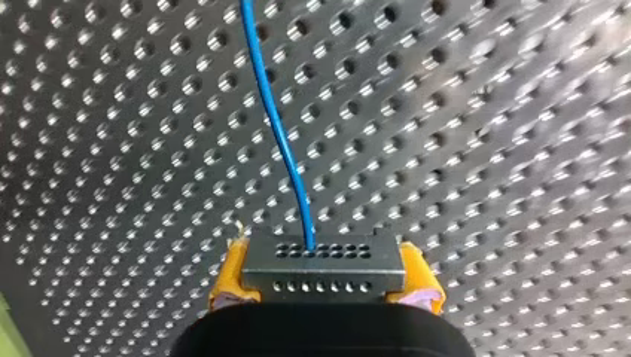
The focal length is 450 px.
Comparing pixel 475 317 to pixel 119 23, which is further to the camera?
pixel 475 317

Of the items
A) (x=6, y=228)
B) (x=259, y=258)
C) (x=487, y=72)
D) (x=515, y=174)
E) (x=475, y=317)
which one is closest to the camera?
(x=259, y=258)

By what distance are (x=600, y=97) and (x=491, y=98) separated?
45 mm

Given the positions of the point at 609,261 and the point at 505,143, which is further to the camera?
the point at 609,261

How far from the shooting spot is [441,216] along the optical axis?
0.24m

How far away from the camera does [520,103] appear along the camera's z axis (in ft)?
0.67

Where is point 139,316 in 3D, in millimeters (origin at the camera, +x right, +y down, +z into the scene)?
(-132, 92, 332)

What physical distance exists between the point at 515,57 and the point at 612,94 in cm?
4.6

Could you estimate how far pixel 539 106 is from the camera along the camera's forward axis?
20.4 centimetres

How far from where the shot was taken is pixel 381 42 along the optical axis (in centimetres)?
20.2

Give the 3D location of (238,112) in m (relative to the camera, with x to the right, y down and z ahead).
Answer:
(-0.041, -0.041, 0.234)

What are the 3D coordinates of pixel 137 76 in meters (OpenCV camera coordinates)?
(-0.094, -0.060, 0.234)

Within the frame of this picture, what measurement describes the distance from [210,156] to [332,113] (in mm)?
76

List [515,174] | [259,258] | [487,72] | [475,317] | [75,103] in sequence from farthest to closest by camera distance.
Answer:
[475,317]
[75,103]
[515,174]
[487,72]
[259,258]

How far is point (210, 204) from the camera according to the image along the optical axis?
0.27m

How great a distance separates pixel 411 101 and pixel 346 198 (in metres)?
0.07

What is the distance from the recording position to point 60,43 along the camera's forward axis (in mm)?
231

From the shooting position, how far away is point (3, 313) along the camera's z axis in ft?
1.18

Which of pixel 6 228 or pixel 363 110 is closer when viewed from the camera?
pixel 363 110

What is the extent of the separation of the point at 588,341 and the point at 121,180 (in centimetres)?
29.6

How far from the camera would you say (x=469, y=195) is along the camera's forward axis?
23.4 centimetres

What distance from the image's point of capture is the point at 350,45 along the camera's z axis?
206 millimetres

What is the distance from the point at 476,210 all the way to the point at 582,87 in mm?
75
